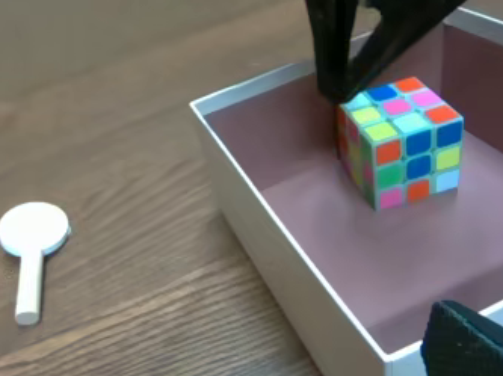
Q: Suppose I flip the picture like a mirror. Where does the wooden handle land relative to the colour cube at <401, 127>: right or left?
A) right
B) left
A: A) right
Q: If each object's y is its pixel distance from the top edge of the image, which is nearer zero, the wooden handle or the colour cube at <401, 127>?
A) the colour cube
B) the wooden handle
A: A) the colour cube
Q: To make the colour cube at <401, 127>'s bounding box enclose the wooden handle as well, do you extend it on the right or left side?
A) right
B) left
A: B) left
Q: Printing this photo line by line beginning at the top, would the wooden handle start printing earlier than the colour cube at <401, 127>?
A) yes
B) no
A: B) no
